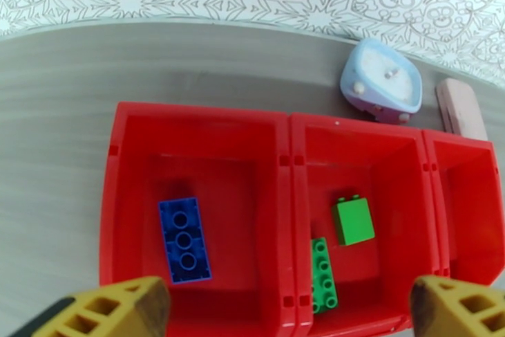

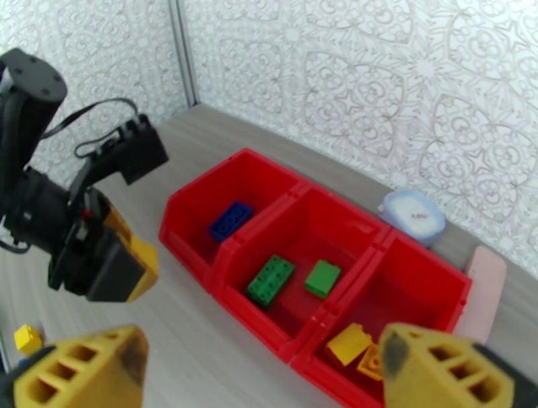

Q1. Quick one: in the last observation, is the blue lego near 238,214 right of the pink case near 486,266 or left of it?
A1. Left

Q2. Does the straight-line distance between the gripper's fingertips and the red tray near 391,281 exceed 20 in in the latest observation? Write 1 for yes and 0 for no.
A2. 0

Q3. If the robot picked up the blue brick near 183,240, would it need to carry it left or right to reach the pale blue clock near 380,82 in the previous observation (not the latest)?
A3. Right

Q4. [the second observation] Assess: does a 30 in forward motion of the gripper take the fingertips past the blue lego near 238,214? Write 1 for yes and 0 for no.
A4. 1

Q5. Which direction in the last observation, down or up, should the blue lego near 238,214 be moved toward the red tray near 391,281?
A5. Down

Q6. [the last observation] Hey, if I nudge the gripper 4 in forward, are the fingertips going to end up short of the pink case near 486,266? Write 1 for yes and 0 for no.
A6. 1

